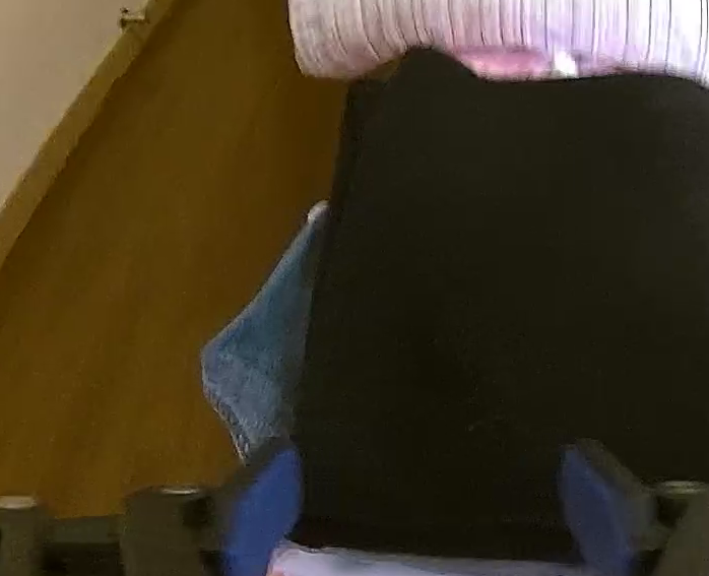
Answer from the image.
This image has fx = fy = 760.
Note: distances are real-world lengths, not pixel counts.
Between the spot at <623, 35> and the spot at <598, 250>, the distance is 17.6 inches.
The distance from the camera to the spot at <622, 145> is 12.8 inches.
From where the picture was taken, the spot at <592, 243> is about 11.5 inches away.
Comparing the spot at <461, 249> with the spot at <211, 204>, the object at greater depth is the spot at <211, 204>.
